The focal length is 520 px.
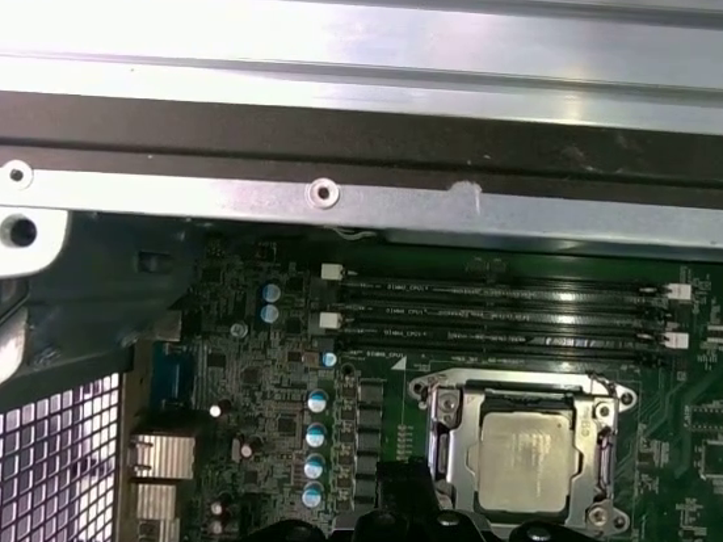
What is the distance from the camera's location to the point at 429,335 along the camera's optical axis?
23.1cm

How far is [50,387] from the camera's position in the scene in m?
0.150

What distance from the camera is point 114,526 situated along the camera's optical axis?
196 mm

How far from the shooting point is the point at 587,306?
0.754ft

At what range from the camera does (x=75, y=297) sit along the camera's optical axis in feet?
0.386

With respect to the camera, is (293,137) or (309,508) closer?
(293,137)

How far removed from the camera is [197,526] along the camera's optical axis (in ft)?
0.754

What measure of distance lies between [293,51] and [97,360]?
0.559ft

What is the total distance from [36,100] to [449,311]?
17.9 centimetres

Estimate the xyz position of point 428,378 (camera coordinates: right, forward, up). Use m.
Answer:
(0.030, 0.230, -0.048)

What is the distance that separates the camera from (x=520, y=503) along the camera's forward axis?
0.222m

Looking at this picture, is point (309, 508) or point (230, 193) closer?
point (230, 193)

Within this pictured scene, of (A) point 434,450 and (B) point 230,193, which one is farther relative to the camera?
(A) point 434,450

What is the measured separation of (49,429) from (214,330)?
0.285 ft

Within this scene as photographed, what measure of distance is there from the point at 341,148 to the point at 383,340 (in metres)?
0.156

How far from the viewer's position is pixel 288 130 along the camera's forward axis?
0.274ft

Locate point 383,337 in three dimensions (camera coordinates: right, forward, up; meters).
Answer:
(0.010, 0.231, -0.030)

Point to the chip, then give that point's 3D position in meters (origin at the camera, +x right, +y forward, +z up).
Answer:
[522, 461], at (0.070, 0.222, -0.082)
